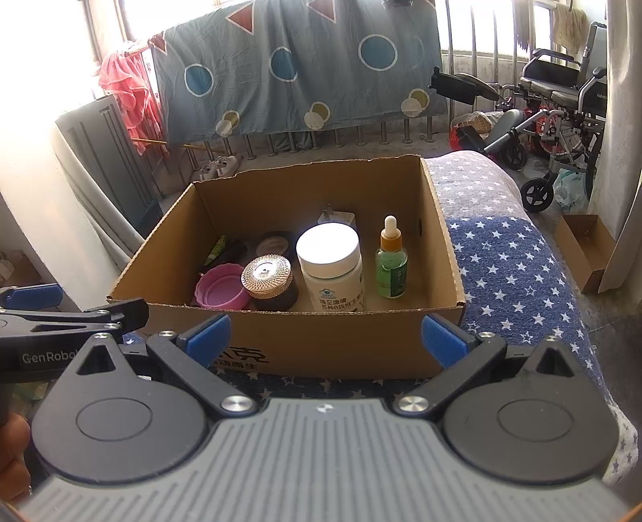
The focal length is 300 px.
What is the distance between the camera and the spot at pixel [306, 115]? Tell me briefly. About 1.78 metres from the camera.
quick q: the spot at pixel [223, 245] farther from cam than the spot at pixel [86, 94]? no
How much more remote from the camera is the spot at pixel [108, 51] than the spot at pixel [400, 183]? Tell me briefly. About 1.14 metres further away.
